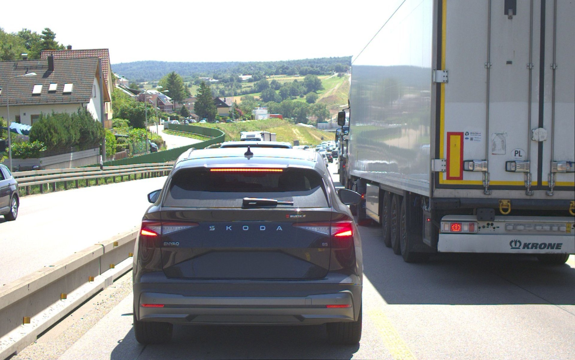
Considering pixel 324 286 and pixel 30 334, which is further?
pixel 30 334

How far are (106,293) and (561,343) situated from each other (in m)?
5.23

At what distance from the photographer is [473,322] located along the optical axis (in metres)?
9.70

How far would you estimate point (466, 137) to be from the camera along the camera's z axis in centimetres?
1163

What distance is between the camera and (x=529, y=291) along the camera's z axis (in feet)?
39.3

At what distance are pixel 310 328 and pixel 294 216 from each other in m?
0.79

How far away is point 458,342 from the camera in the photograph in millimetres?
8708

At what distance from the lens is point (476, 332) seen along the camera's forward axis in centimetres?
906

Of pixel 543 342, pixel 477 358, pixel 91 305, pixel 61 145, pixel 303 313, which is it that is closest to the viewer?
pixel 303 313

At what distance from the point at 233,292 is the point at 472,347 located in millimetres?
2295

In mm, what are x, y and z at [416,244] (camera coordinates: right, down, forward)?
(1911, 994, 15020)

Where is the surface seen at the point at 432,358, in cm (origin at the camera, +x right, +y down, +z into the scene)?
(113, 139, 789)

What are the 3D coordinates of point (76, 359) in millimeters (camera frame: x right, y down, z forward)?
(-1601, 1391, 7874)

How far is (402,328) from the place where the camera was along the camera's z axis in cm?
936

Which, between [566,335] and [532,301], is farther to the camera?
[532,301]

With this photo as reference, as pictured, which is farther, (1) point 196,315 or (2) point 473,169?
(2) point 473,169

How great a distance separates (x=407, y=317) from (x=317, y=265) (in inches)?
117

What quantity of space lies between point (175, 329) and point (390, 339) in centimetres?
223

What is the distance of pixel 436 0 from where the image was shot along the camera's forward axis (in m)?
12.0

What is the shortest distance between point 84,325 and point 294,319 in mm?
2862

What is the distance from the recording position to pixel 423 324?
9508 mm

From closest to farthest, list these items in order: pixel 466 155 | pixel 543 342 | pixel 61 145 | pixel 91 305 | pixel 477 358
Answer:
pixel 477 358 < pixel 543 342 < pixel 91 305 < pixel 466 155 < pixel 61 145

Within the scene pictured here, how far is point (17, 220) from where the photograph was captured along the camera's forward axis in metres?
24.6
